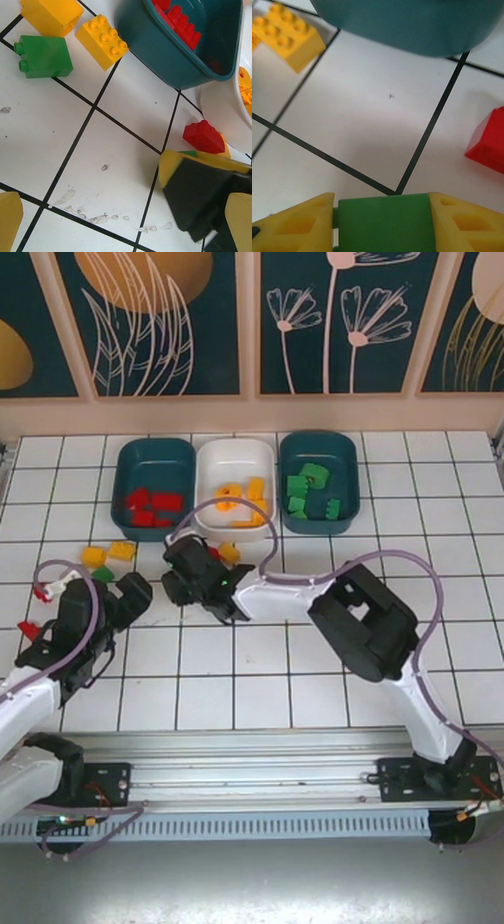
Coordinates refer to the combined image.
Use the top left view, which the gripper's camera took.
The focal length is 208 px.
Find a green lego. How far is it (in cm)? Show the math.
Location: (43, 55)
Endpoints: (20, 56), (70, 56)
Size in pixels = 70 - 20 = 50 px
Physical size ≈ 4.1 cm
Depth = focal length * physical size / size in pixels = 208 * 4.1 / 50 = 17.1 cm
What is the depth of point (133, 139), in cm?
22.7
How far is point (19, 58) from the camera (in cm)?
17.7
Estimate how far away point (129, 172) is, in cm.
21.4
